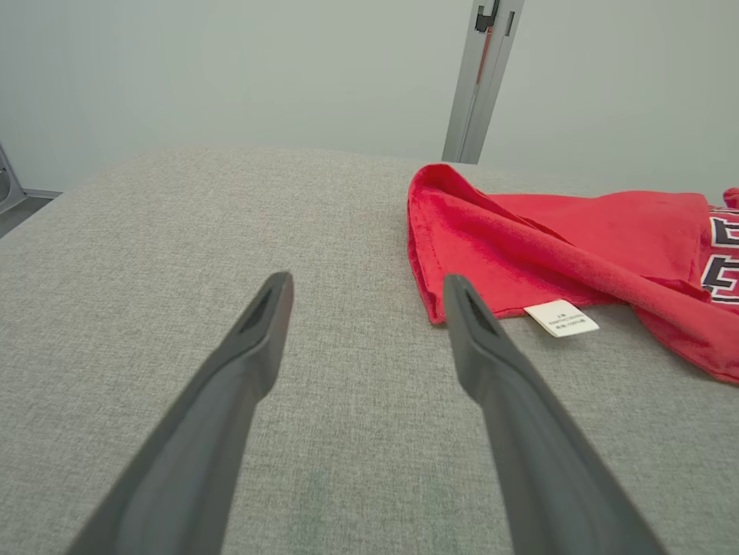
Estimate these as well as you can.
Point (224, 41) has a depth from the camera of 24.2 inches.
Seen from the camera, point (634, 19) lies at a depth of 22.2 inches.
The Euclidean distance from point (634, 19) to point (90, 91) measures 38.0 inches.
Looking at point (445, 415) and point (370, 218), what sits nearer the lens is point (445, 415).
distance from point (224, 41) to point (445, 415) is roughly 27.6 inches
